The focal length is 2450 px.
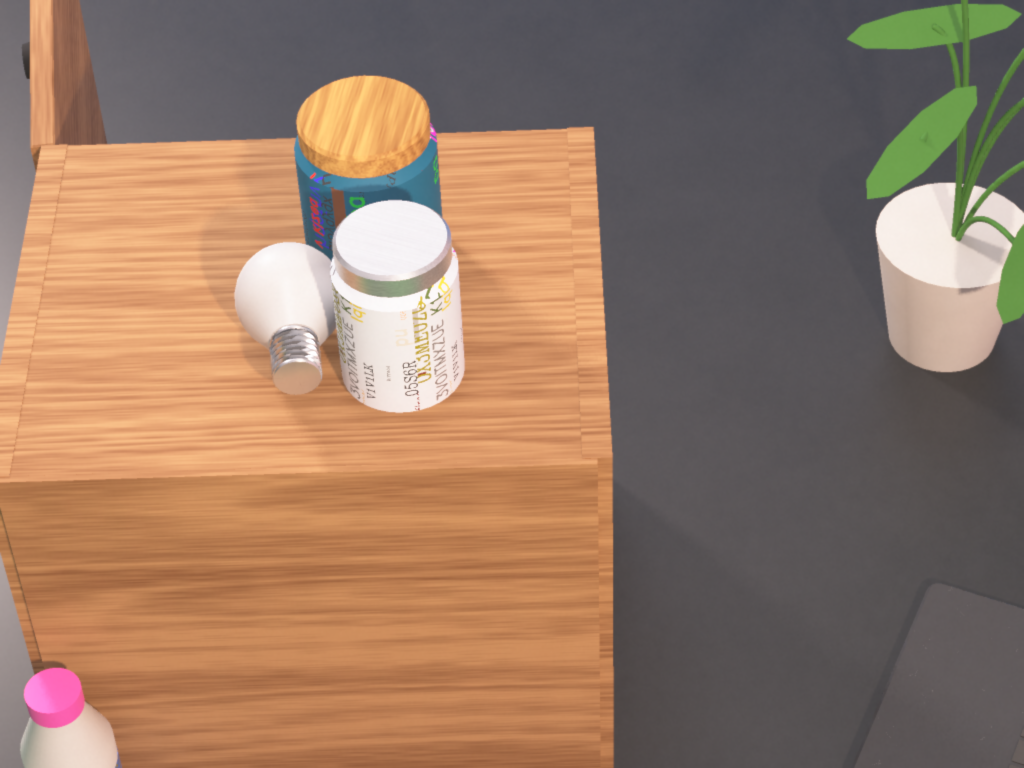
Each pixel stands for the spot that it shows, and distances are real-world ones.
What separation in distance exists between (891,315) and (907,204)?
2.96 inches

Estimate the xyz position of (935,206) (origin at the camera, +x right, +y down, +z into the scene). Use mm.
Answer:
(283, -118, 1633)

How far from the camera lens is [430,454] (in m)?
1.224

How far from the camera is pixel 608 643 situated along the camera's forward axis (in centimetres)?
132.5

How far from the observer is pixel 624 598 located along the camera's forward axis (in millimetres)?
1526

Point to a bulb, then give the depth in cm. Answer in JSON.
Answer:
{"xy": [288, 311], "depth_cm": 123.5}

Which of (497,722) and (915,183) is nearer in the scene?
(497,722)

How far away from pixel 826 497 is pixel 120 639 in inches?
19.54

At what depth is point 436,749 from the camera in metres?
1.386

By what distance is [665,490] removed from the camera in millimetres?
1588

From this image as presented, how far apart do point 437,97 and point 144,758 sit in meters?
0.670

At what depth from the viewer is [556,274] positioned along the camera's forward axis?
1313 mm

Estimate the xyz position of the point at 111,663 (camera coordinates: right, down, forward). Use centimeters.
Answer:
(-21.7, 15.1, 132.6)

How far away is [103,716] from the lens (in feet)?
4.387

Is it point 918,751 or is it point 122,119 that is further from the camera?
point 122,119

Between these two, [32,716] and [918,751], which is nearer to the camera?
[32,716]

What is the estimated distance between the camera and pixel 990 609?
149.5 cm

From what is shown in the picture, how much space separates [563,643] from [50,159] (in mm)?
402
